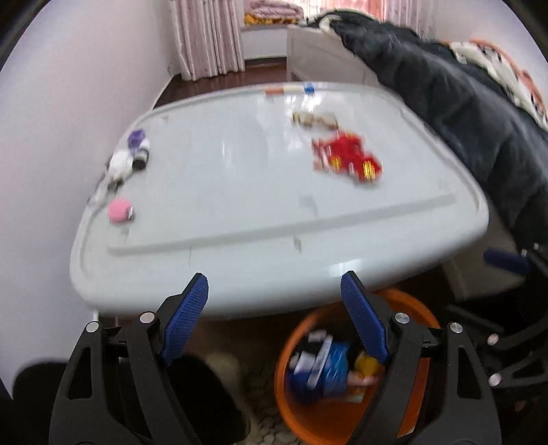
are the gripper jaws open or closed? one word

open

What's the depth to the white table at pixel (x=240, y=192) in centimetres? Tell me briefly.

24.5 cm, roughly.

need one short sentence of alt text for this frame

A gripper faces a white table with a few small items scattered on it.

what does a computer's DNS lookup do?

turns domain names into IP addresses

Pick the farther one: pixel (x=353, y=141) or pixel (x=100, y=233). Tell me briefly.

Pixel (x=353, y=141) is the farther one.

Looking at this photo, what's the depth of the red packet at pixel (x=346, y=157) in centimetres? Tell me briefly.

About 25.8 cm from the camera.

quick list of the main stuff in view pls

white table, small items, orange tub, dark fabric, gripper fingers

